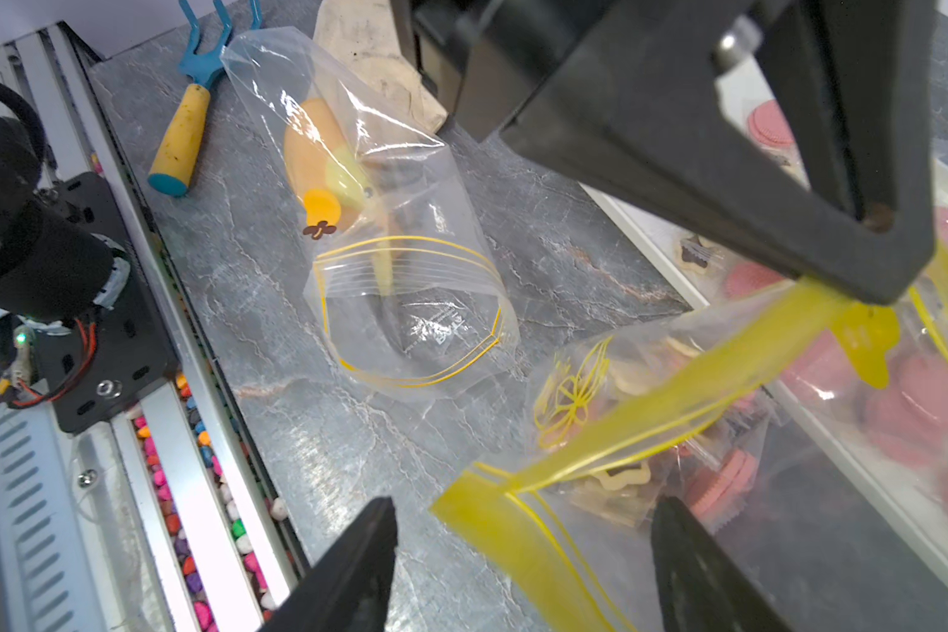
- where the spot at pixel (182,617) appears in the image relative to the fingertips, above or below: below
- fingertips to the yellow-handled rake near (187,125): 42.2 centimeters
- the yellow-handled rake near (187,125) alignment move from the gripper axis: 28.4 centimeters to the left and 3.9 centimeters up
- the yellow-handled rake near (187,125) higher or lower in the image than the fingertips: higher
